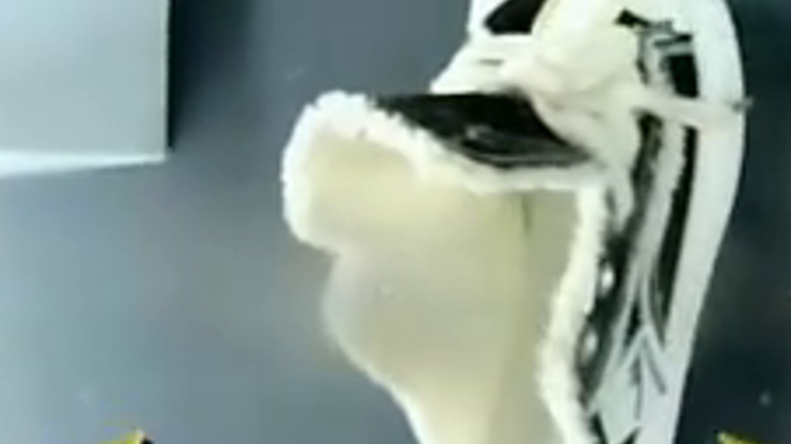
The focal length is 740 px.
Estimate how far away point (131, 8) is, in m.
0.414
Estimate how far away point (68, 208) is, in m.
0.515
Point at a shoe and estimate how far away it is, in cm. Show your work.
Location: (516, 218)
Edge pixels: (352, 361), (739, 123)
Span in pixels = sqrt((739 - 352)**2 + (361 - 123)**2) = 454 px
True span ~ 15.4 cm
Distance from the camera = focal length * true span / span in pixels = 740 * 15.4 / 454 = 25.1 cm
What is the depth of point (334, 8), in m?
0.364
